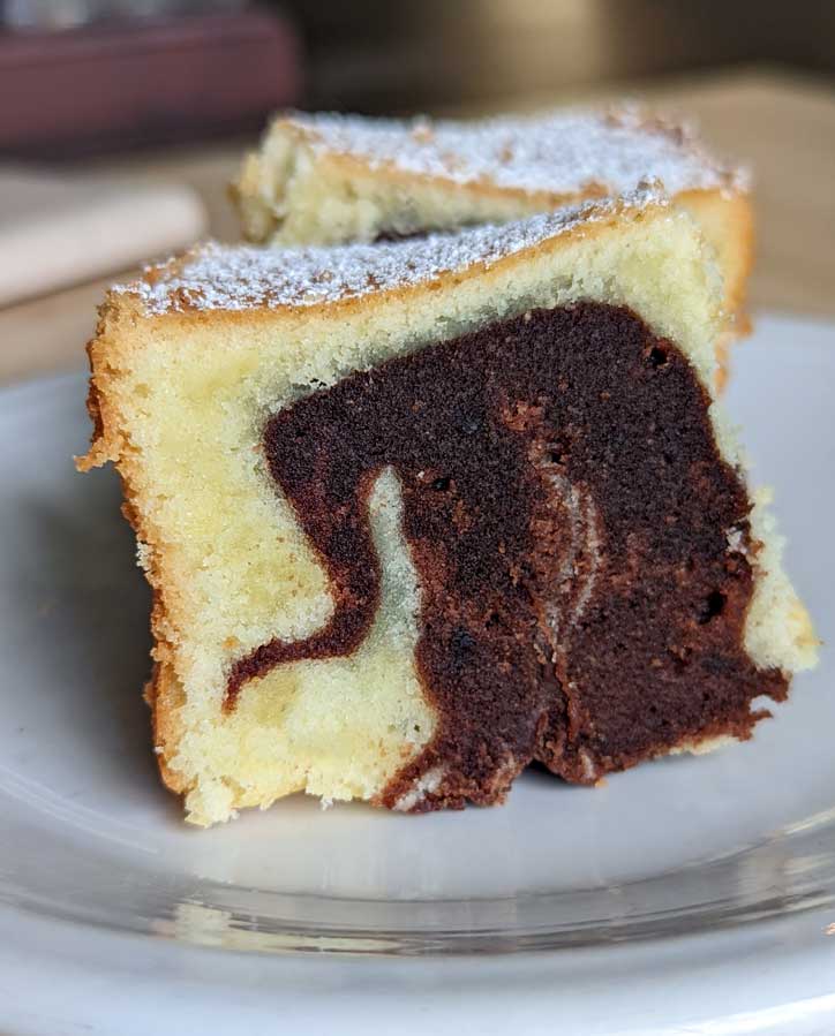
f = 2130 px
grip width for the slice of marble cake seen at (437, 508): 7.5 cm.
the slice of marble cake seen at (437, 508) depth from viewpoint: 23.0 cm.
